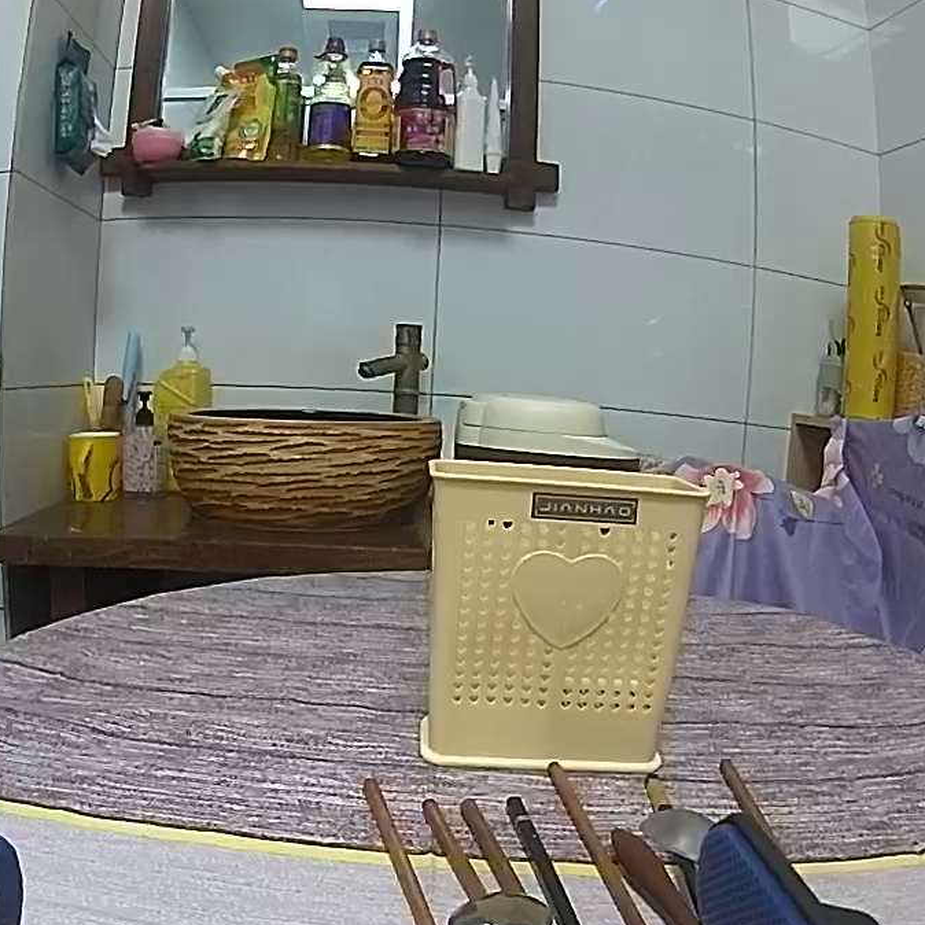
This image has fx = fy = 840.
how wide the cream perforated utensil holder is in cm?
13.3

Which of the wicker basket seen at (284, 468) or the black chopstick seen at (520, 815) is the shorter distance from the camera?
black chopstick

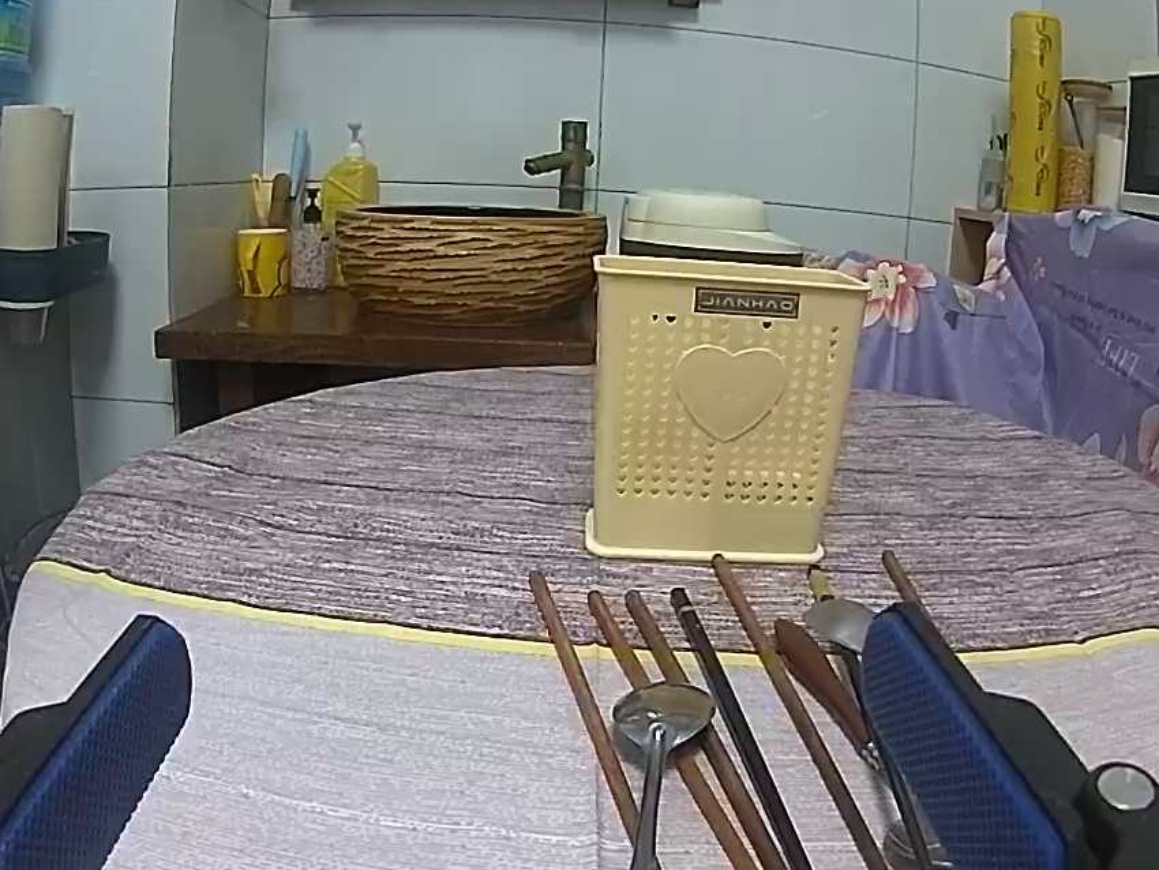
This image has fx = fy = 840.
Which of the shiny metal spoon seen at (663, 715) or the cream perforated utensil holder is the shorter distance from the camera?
shiny metal spoon

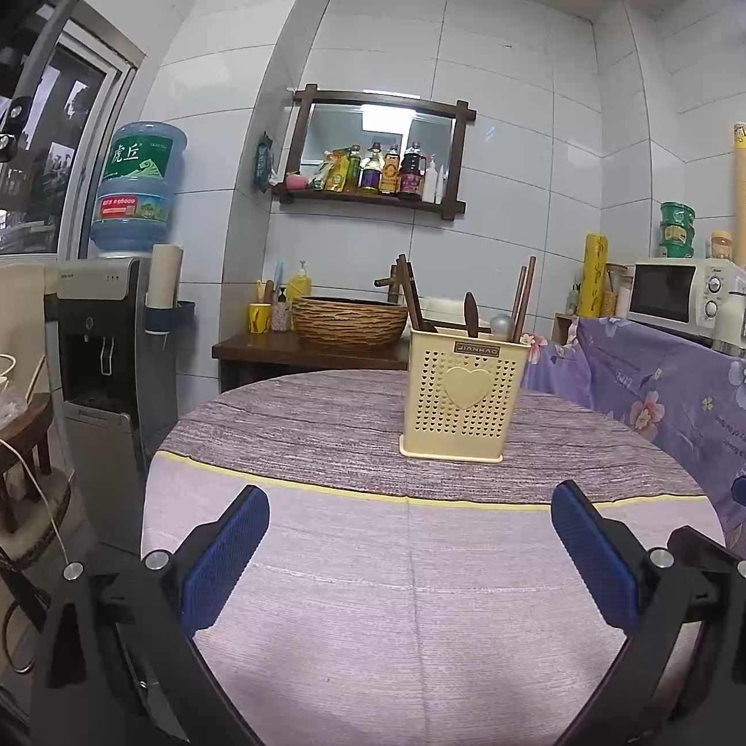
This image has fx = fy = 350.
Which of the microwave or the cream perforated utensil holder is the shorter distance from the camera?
cream perforated utensil holder

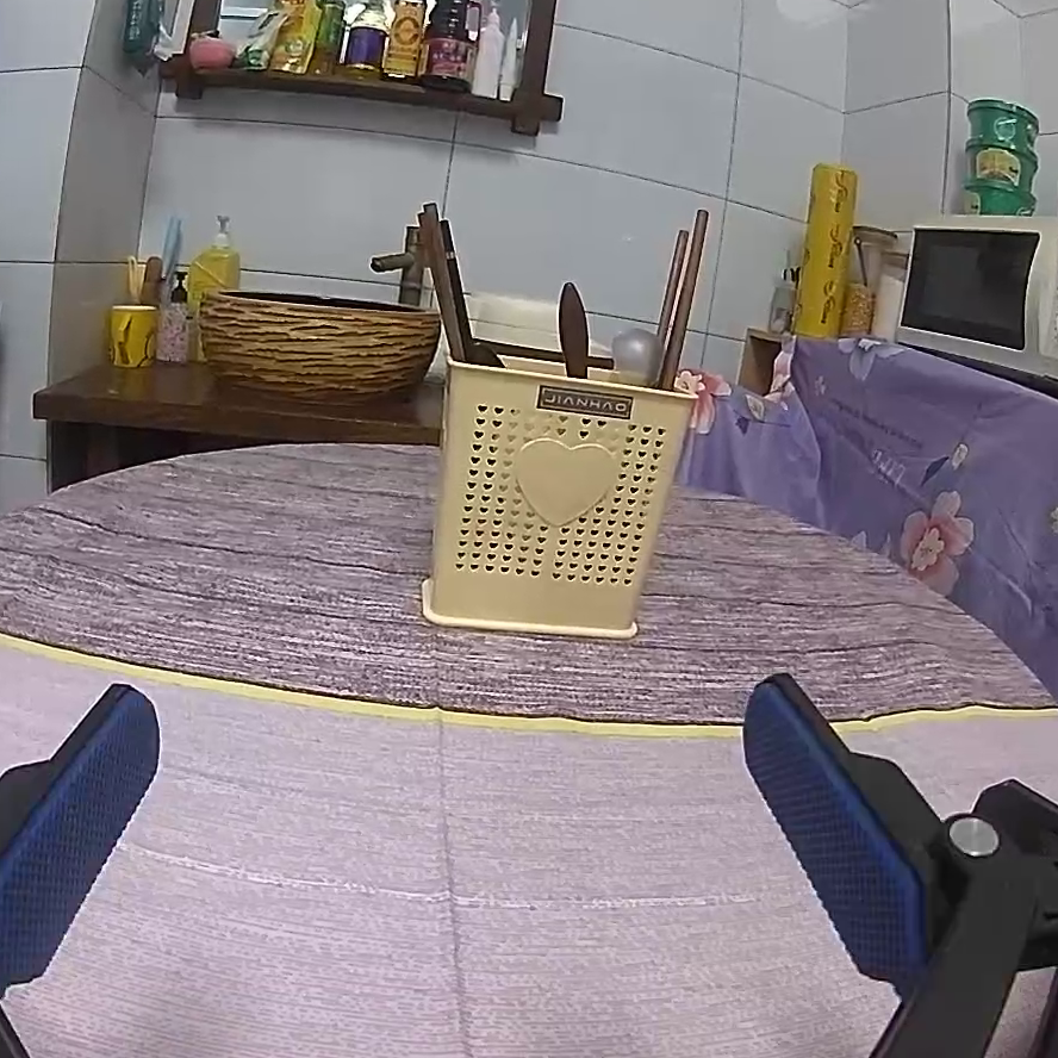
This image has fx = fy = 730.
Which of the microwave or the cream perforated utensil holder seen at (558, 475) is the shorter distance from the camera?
cream perforated utensil holder

